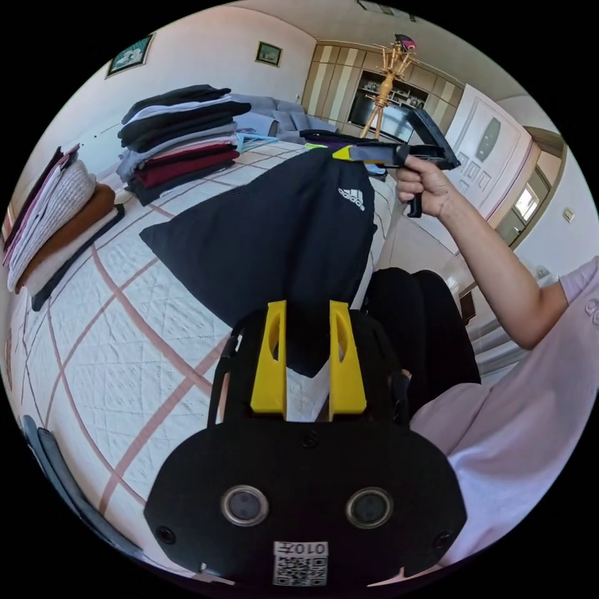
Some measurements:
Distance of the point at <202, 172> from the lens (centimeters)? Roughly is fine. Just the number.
52
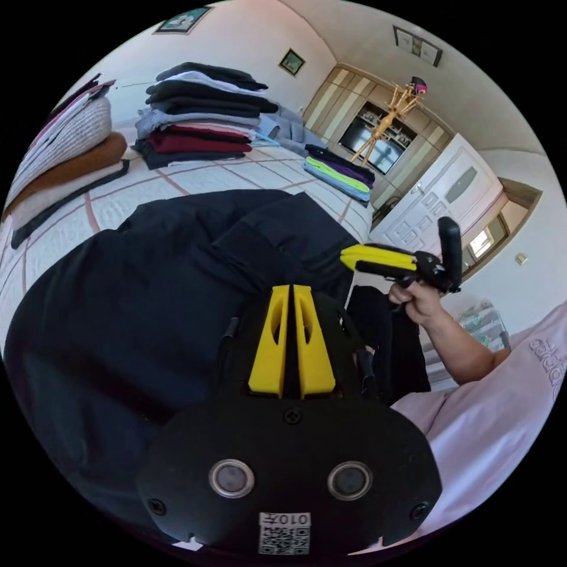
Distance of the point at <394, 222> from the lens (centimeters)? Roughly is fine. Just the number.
254
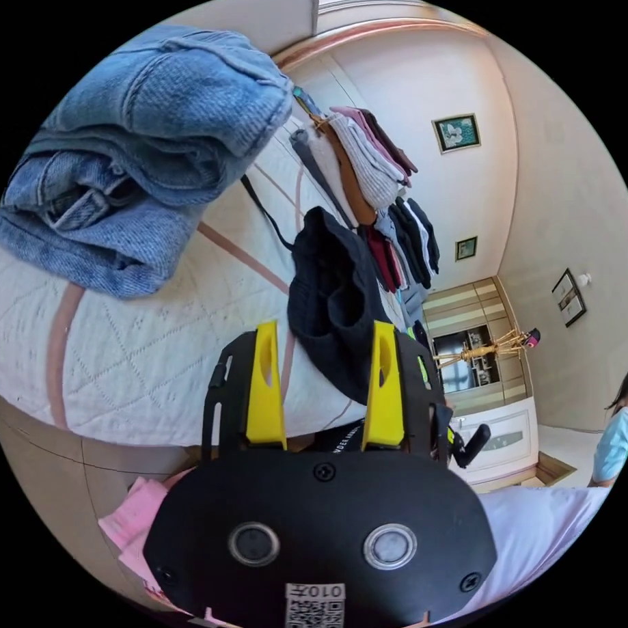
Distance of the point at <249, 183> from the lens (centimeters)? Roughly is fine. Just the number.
27
